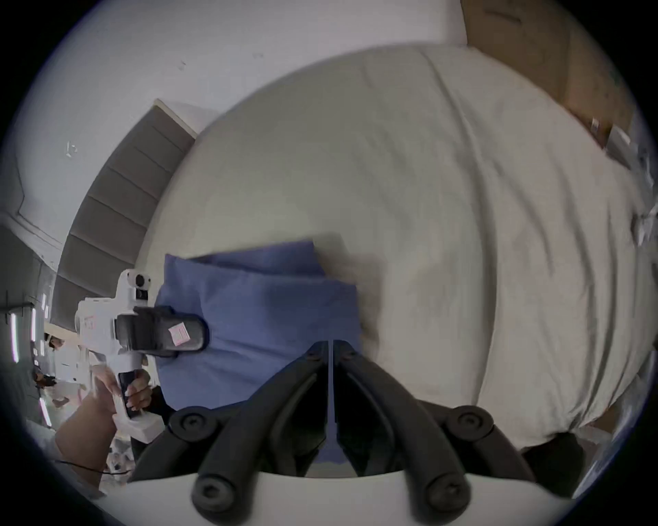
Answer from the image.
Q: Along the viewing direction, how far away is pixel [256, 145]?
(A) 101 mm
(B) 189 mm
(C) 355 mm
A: (C)
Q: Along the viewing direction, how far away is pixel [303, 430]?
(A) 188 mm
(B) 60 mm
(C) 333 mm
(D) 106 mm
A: (B)
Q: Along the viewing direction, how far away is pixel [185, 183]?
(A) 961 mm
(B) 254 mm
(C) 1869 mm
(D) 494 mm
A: (D)
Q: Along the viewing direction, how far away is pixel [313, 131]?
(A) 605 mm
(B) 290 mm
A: (B)
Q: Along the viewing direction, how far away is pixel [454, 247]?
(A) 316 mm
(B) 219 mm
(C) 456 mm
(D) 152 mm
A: (D)
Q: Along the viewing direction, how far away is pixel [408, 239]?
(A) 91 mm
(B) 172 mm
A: (B)
